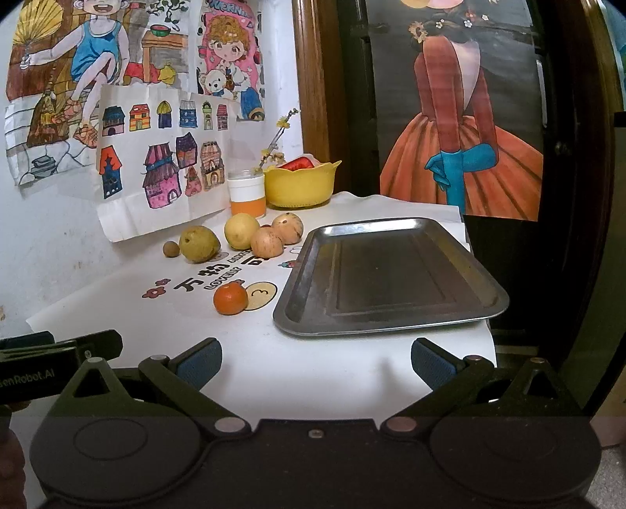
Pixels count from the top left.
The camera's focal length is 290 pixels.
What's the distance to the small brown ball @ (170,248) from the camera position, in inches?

16.9 inches.

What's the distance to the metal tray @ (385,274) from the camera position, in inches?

12.7 inches.

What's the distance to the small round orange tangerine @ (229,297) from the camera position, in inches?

10.4 inches.

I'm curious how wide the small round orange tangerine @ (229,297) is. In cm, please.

3.4 centimeters.

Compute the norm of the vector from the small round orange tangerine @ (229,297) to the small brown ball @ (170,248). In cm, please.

23.5 centimeters.

